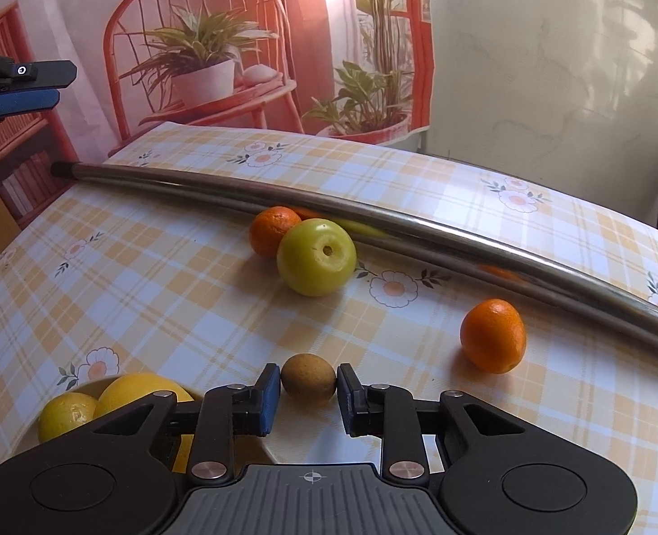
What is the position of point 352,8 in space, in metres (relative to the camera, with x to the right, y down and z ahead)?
(0.071, -0.662, 0.669)

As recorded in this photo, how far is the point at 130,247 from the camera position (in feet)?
0.893

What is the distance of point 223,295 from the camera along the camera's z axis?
0.222 meters

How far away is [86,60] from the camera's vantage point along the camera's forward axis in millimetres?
428

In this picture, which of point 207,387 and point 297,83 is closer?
point 207,387

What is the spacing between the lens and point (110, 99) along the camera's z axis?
0.513m

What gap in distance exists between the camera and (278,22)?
1.998 feet

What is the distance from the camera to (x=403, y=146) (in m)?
1.065

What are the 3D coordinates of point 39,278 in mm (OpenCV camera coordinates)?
(-308, 4, 261)

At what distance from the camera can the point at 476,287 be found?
0.206 metres

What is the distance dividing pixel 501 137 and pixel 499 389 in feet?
3.987

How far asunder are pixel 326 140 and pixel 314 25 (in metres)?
0.514

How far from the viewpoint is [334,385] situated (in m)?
0.133

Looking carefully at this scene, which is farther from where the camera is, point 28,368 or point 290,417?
point 28,368

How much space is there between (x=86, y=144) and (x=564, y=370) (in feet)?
2.637

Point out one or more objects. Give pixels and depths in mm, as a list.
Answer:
- brown kiwi (309, 379): 130 mm
- orange (270, 233): 217 mm
- steel rod (414, 230): 213 mm
- bowl (88, 386): 145 mm
- green apple (316, 257): 187 mm

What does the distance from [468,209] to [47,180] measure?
0.754 meters

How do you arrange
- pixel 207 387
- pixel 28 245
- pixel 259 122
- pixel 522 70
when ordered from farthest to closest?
1. pixel 522 70
2. pixel 259 122
3. pixel 28 245
4. pixel 207 387
